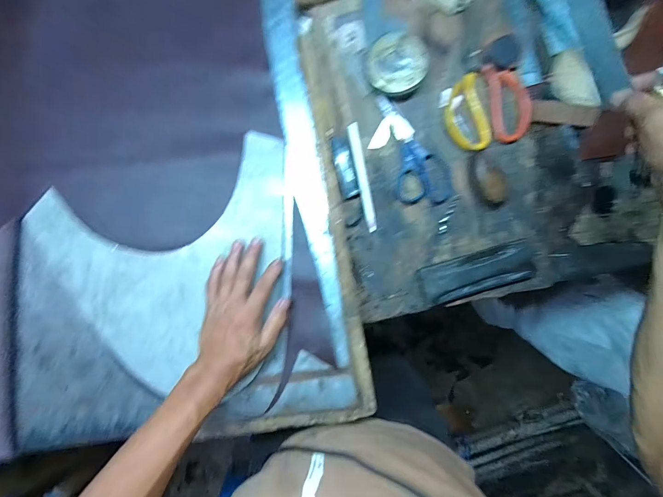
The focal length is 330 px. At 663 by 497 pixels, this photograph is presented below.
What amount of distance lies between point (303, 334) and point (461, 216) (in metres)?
0.259

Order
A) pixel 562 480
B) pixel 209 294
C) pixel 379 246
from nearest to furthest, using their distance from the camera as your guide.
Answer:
pixel 209 294 → pixel 379 246 → pixel 562 480

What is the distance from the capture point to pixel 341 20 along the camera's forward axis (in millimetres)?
428

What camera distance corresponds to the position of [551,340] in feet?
2.969

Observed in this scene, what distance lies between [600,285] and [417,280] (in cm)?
57.8

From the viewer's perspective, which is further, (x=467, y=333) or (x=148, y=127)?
(x=467, y=333)

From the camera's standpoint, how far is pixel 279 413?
422mm

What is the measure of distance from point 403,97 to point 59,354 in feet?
1.878

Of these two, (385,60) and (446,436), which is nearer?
(385,60)

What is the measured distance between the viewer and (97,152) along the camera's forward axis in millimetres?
423

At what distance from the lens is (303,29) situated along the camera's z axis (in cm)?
43.4

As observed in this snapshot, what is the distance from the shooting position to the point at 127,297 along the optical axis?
42.2 cm

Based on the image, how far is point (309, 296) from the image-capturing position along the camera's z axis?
1.370ft

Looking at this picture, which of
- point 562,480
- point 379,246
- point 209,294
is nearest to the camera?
point 209,294

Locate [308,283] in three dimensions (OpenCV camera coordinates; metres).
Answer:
(-0.029, 0.045, 0.417)

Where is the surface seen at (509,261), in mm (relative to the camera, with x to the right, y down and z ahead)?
(238, 17, 435)

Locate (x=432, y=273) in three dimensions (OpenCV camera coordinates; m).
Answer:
(0.134, 0.033, 0.433)

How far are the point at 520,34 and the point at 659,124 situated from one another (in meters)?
0.222

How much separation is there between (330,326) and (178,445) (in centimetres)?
20.1

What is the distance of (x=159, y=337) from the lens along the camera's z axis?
0.426 meters

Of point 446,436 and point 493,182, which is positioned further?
point 446,436

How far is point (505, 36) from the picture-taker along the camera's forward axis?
42.5 cm

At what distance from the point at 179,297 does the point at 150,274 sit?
0.047 meters
